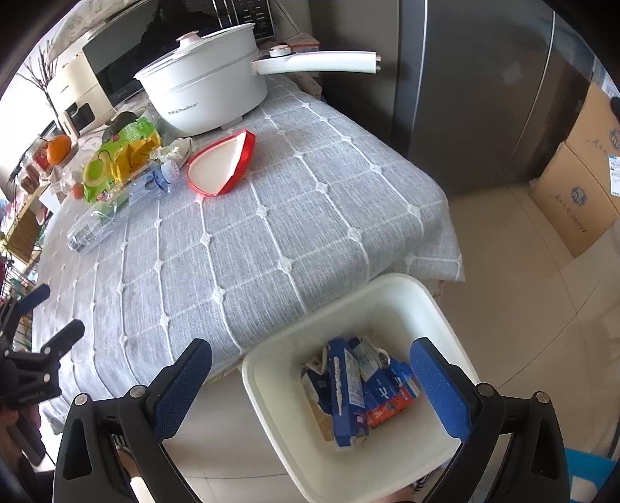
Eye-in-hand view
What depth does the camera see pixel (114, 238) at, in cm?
27.8
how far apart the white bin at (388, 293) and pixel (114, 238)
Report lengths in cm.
40.9
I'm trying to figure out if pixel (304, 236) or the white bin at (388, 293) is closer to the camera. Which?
pixel (304, 236)
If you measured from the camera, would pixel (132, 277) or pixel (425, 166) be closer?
pixel (132, 277)
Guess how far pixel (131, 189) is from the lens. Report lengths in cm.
27.4
